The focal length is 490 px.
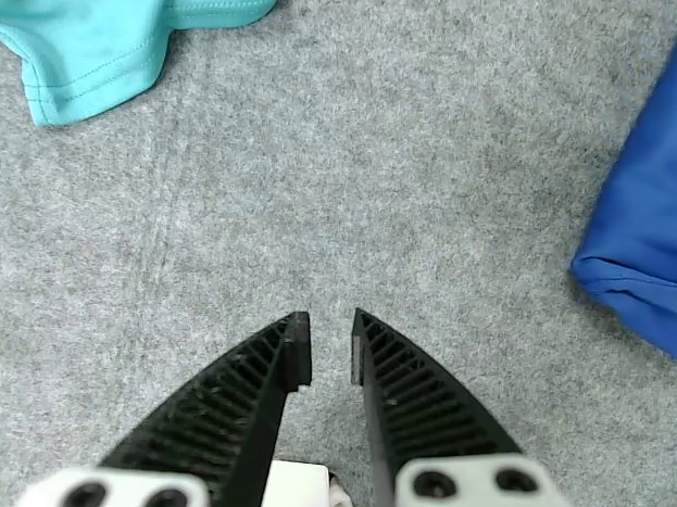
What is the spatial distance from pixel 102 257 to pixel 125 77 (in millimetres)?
93

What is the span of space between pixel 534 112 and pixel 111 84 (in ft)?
0.678

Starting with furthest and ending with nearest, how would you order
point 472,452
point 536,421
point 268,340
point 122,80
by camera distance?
1. point 536,421
2. point 122,80
3. point 268,340
4. point 472,452

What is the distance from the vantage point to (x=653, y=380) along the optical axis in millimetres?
277

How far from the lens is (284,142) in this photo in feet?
0.815

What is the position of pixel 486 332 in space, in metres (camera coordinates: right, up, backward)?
(0.080, -0.043, -0.271)

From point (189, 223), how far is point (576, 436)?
0.800 feet

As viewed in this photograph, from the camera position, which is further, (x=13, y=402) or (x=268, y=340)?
(x=13, y=402)

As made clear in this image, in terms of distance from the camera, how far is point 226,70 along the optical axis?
241mm

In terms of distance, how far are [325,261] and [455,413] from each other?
17.2cm

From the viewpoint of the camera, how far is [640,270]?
0.249m

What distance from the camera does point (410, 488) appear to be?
73 mm

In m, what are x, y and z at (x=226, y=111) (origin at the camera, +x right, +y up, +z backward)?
(-0.056, 0.071, -0.245)

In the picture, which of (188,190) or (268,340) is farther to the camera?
(188,190)

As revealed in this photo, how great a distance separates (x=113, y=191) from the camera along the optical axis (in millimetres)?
251

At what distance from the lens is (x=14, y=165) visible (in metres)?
0.247

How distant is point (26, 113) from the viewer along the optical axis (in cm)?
24.2

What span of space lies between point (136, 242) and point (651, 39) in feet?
0.909

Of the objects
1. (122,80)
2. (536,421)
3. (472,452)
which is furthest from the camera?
(536,421)

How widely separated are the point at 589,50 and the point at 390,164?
0.110 m

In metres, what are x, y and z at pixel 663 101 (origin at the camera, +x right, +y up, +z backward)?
(0.156, 0.073, -0.240)

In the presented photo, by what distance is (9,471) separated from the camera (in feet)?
0.925
